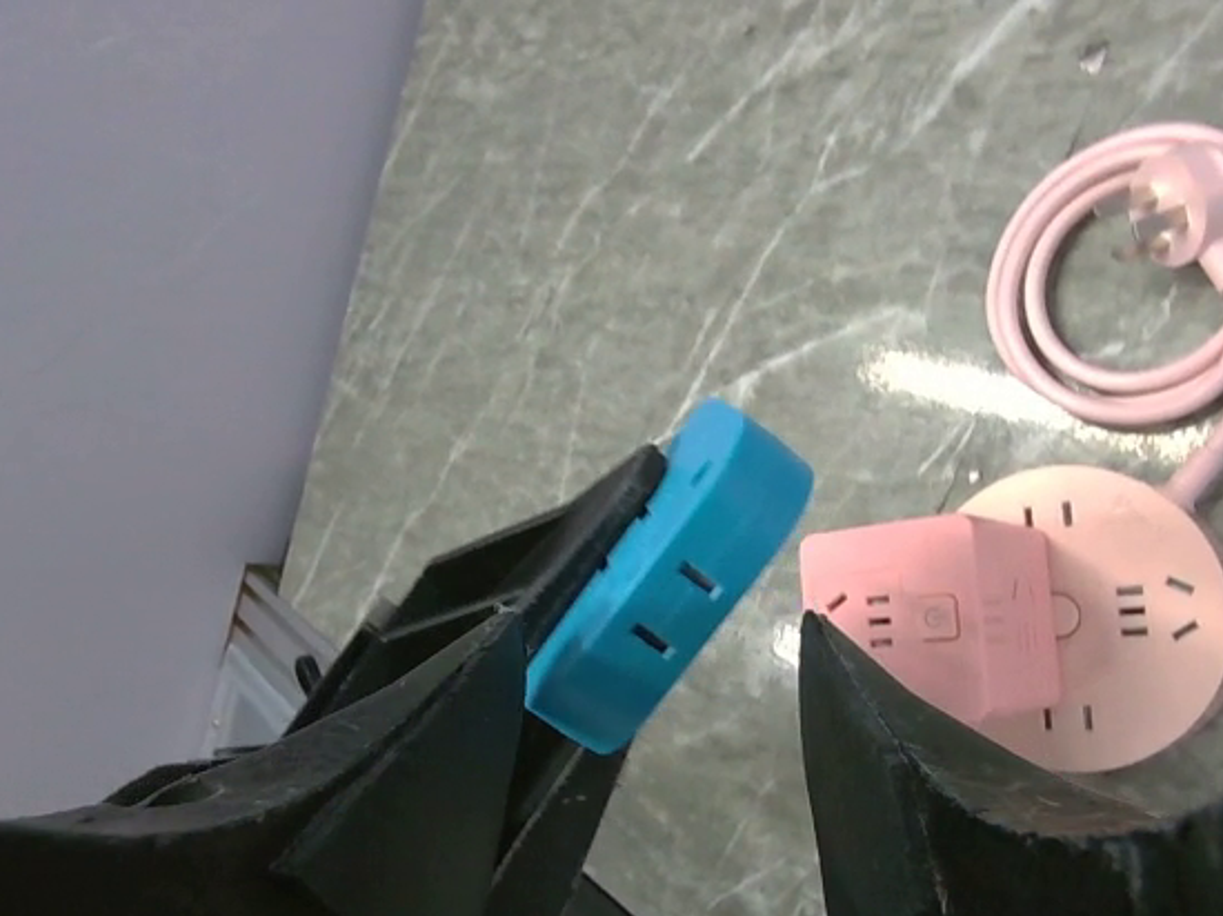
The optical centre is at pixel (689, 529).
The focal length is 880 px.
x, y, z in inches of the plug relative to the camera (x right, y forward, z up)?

-0.1, 5.9, -0.3

